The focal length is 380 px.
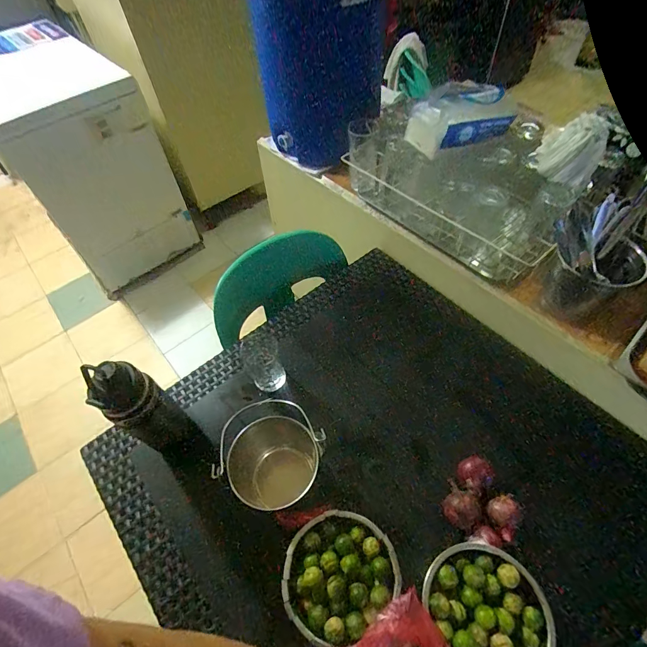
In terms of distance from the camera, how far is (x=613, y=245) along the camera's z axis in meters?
0.663

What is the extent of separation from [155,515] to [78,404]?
1.555m

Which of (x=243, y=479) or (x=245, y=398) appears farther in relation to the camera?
(x=245, y=398)

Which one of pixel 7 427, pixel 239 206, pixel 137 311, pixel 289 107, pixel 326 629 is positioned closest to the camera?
pixel 326 629

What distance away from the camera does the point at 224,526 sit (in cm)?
64.6

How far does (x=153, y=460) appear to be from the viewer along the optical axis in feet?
2.257

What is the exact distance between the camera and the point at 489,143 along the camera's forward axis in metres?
0.746

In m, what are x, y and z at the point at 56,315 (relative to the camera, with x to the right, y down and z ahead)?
(-1.430, -0.042, 2.012)

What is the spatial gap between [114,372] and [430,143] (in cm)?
68.2

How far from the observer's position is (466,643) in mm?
454

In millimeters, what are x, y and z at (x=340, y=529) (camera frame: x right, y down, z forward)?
(25, 300, 546)

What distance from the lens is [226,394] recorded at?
0.758 meters

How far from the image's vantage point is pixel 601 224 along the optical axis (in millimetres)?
659

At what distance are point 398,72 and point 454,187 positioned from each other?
0.898 meters

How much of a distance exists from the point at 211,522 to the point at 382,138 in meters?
0.862

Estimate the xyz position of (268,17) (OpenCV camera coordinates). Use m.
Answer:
(-0.089, -0.496, 0.609)

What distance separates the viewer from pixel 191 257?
203.9cm

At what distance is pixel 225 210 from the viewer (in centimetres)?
212.4

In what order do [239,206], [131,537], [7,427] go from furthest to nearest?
[239,206] → [7,427] → [131,537]

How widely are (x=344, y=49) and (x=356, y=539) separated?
956 mm

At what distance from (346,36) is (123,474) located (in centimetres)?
98.0

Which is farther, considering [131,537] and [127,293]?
[127,293]
